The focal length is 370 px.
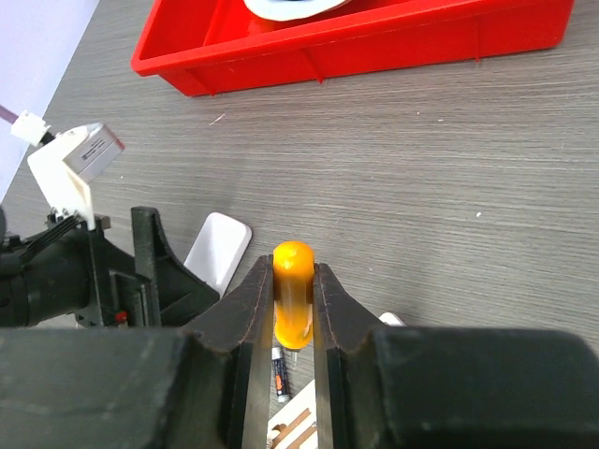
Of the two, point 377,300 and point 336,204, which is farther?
point 336,204

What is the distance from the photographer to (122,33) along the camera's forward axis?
0.607m

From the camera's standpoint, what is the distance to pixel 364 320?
8.6 centimetres

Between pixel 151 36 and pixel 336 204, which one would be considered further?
pixel 151 36

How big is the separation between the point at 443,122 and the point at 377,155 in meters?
0.061

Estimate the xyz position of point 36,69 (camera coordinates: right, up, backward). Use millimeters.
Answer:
(-488, 286, -671)

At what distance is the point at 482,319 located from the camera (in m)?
0.249

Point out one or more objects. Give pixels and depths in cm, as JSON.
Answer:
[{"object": "orange screwdriver handle", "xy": [293, 290], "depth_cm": 13.0}]

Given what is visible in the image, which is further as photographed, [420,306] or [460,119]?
[460,119]

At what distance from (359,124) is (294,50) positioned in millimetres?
90

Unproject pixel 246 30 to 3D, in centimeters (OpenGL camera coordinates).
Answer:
(-6.9, 24.5, -46.0)

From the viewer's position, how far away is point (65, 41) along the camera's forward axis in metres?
0.704

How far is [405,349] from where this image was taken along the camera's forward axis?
3.3 cm

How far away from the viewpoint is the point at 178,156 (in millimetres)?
444

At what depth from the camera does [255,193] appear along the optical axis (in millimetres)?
373

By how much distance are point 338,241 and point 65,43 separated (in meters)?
0.723

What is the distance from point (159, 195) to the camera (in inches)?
17.19

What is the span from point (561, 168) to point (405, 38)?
0.154m
